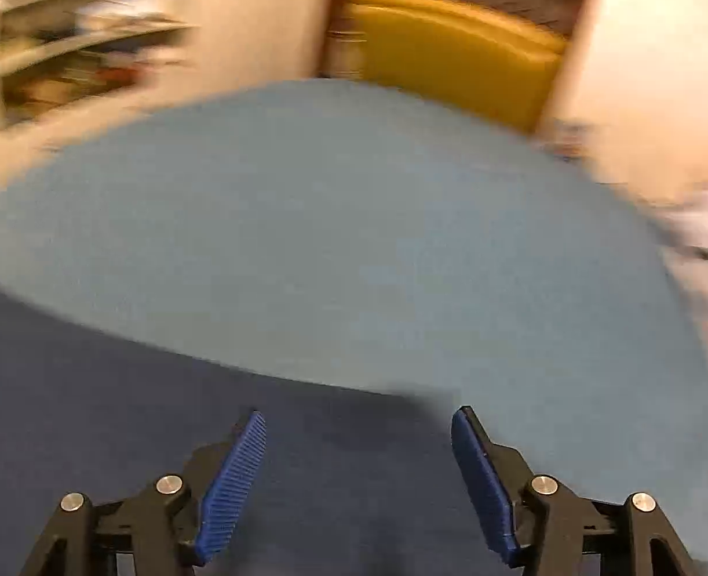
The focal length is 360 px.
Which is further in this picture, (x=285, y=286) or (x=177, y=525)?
(x=285, y=286)

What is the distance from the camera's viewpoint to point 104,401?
202 mm

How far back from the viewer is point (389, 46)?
127.0 cm

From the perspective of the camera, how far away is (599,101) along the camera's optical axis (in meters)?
1.455

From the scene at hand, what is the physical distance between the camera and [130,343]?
244 mm

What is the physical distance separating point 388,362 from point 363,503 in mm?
116

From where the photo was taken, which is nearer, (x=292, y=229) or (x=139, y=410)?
(x=139, y=410)

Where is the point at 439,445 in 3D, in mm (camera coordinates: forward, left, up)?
(221, -58, -106)

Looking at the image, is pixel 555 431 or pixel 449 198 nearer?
pixel 555 431

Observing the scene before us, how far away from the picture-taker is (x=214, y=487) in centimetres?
7.3

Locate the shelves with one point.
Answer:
(87,51)

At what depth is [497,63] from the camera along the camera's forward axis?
1122 mm

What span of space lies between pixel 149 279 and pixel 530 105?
147.0 cm

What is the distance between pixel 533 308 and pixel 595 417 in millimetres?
143

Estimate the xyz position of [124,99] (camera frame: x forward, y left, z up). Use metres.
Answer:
(1.193, 1.016, 0.873)

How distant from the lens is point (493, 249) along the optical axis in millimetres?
444

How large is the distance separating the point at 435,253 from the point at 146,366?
0.320 meters

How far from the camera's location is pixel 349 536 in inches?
6.65
